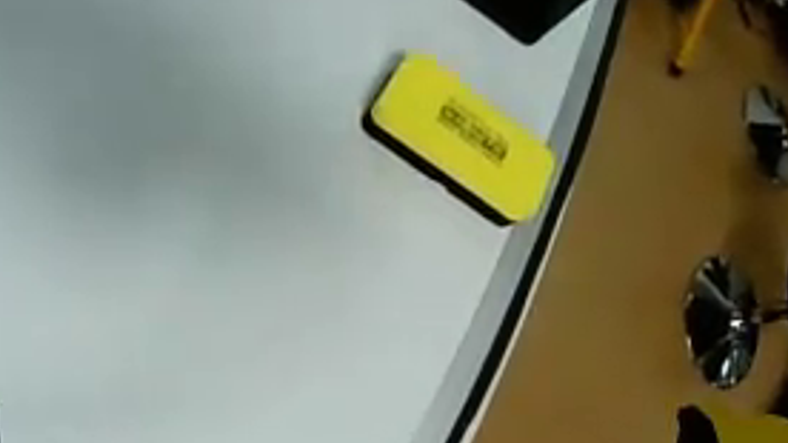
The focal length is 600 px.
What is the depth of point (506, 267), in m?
0.339
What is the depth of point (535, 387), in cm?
117.8
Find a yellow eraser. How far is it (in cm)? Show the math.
Pixel: (426, 112)
Edge pixels: (386, 86), (543, 196)
Size in the image = sqrt((543 - 386)**2 + (196 - 86)**2) = 192 px
Physical size ~ 11.0 cm
Depth = focal length * physical size / size in the image = 600 * 11.0 / 192 = 34.4 cm
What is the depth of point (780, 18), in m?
2.087
